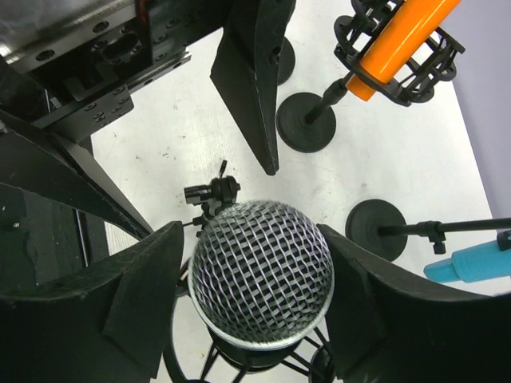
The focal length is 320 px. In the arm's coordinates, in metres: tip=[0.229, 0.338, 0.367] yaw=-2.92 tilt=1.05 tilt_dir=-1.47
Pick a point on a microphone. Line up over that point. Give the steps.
Microphone: pixel (261, 266)
Where the gripper would land: (247, 229)
Gap right in the picture ≈ -0.003 m
Gap up in the picture ≈ -0.015 m
Picture right, in the arm's axes = (cos(yaw), sin(yaw)) = (cos(-2.92), sin(-2.92)) = (-0.976, -0.220)
Picture up, in the arm's axes = (-sin(yaw), cos(yaw)) = (0.220, -0.976)
Move = gap right × picture right + gap up × picture up = -0.003 × (-0.976, -0.220) + (-0.015) × (0.220, -0.976) = (0.000, 0.015) m
New position = tip + move = (0.229, 0.338) + (0.000, 0.015) = (0.229, 0.353) m
Distance to move = √(0.000² + 0.015²) = 0.015 m
Lined up before moving (within 0.02 m)? 0.015 < 0.02, so yes
